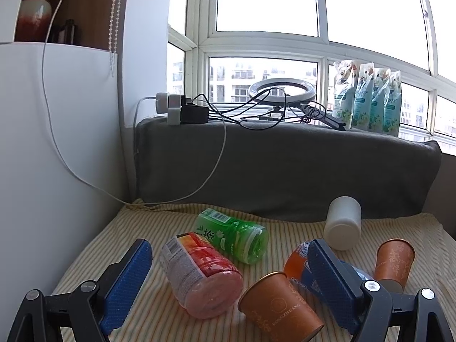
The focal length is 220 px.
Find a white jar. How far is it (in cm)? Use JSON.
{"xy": [341, 233], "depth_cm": 33.8}
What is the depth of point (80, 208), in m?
0.374
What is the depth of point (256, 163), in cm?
46.9
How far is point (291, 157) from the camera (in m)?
0.458
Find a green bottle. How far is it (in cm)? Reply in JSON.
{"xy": [238, 239], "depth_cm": 31.8}
